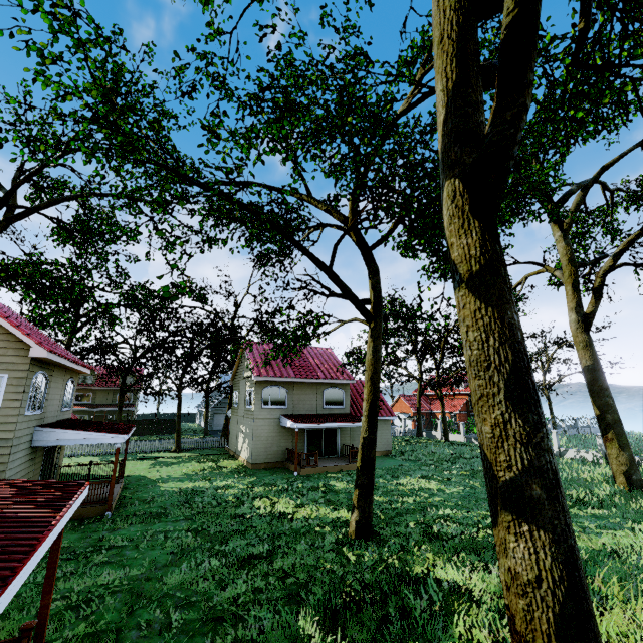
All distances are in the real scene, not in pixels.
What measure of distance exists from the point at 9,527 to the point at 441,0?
924 cm

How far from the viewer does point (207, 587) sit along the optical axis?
826cm

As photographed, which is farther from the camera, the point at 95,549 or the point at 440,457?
the point at 440,457

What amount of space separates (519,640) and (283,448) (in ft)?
69.3

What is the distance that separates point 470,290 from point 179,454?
30.0 m

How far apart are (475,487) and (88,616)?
17713 mm

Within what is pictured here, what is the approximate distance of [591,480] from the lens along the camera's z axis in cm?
1800

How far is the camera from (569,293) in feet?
65.4

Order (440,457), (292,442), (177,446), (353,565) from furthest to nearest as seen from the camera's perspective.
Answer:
(177,446), (440,457), (292,442), (353,565)

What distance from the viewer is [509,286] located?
4309 millimetres

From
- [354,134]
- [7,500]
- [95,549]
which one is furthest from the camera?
[95,549]

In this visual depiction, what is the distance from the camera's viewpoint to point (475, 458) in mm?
26328

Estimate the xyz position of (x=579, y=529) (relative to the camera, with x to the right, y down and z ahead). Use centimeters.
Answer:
(973, 787, 1213)

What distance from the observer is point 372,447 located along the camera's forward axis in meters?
11.9

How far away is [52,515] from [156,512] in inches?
429

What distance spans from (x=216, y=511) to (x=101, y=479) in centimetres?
1015

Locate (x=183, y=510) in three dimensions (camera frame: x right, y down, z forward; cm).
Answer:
(-580, 795, 1350)

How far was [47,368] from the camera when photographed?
13.2 m

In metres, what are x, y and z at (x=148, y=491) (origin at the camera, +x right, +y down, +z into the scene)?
(-9.01, 8.86, 16.72)

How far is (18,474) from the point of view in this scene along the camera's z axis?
11.5 meters

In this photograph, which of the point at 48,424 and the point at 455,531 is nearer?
the point at 455,531

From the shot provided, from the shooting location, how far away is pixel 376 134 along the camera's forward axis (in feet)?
31.8

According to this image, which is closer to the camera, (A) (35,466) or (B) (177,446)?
(A) (35,466)
